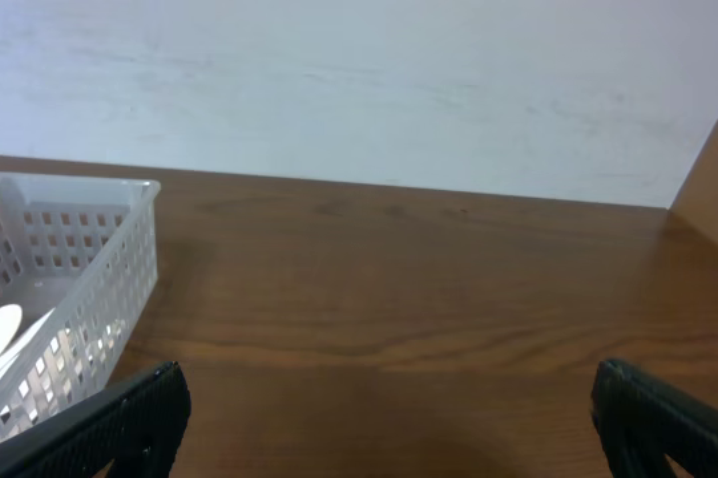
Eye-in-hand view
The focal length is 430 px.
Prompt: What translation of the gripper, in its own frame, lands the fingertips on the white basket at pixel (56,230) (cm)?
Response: 26.7 cm left, 6.9 cm down, 24.5 cm forward.

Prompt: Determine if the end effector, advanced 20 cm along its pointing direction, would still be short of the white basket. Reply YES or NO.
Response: YES.

